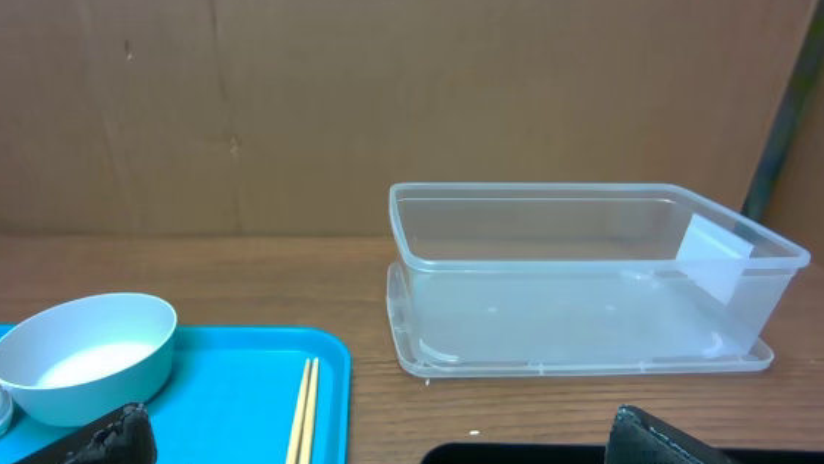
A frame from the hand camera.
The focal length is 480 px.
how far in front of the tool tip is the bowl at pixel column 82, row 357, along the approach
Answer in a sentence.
The bowl at pixel column 82, row 357 is 24 cm ahead.
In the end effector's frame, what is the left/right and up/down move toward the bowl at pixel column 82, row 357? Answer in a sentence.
Move 24 cm to the left and 17 cm down.
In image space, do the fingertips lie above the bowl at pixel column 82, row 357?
No.
